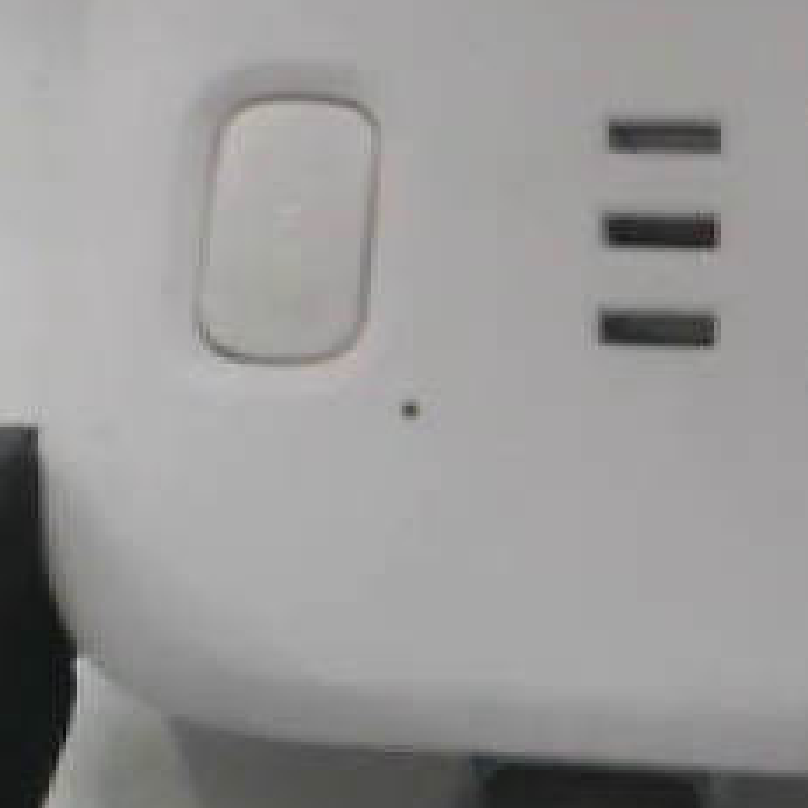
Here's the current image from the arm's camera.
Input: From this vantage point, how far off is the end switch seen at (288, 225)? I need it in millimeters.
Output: 115 mm
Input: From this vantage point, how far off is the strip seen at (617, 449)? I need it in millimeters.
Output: 108 mm
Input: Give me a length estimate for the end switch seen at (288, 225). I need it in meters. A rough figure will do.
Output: 0.02 m
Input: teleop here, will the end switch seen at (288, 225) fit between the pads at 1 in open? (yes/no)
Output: Yes
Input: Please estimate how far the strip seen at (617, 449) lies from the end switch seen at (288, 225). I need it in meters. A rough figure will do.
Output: 0.03 m
